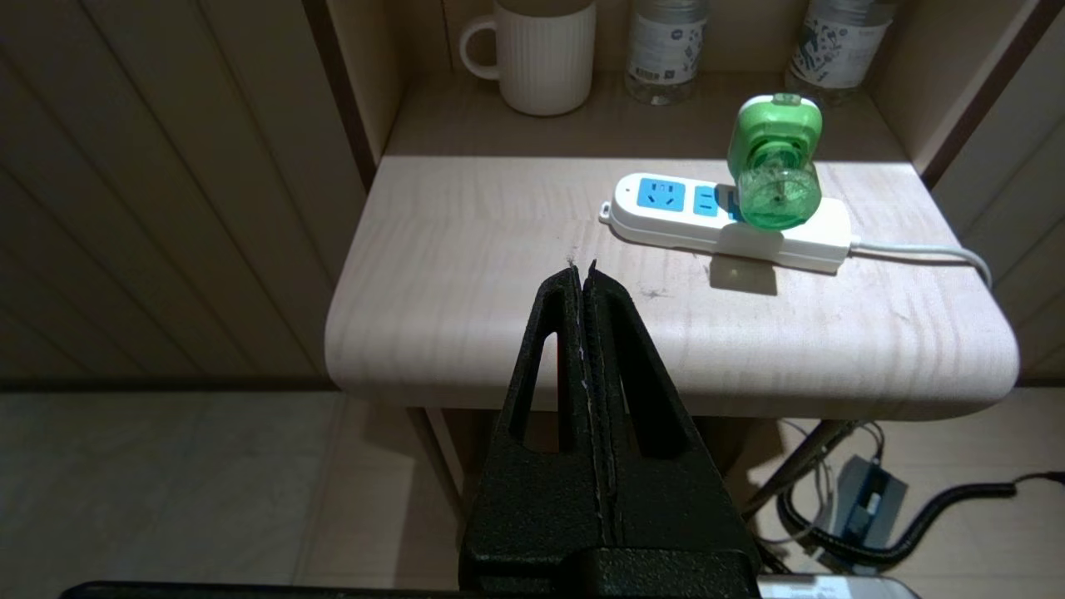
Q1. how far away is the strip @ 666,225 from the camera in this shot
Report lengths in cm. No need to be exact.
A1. 39

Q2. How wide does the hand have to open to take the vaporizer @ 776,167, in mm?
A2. 51

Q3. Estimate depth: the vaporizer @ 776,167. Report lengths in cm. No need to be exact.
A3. 33

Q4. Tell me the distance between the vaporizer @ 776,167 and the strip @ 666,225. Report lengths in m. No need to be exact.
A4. 0.09

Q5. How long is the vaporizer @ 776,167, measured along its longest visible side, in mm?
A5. 83

